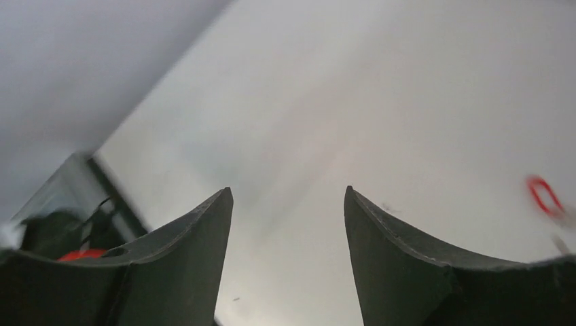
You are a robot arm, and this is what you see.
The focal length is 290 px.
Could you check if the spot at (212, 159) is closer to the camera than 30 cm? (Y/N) N.
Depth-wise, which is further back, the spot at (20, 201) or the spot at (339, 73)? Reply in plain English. That would be the spot at (20, 201).
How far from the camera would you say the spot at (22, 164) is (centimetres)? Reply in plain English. Its depth is about 63.9 cm.
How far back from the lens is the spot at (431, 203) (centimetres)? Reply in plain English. Somewhere near 39.3 cm.
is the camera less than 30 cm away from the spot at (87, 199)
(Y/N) N.
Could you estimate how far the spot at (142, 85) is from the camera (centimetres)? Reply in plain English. 73.5 cm, roughly.
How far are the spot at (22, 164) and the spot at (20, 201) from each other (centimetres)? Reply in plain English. About 10.4 cm, straight-line.
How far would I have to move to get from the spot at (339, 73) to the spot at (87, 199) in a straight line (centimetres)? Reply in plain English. Roughly 57.7 cm.
